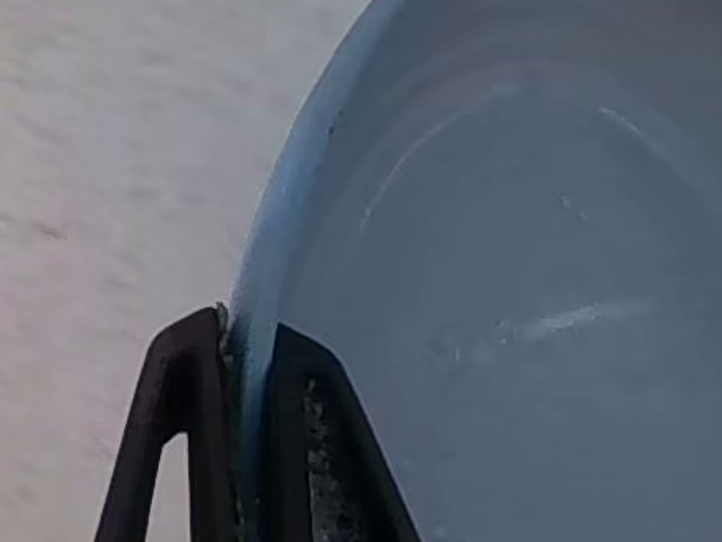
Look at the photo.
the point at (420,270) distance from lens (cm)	18.2
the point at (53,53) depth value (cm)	22.7
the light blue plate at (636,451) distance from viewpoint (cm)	21.3
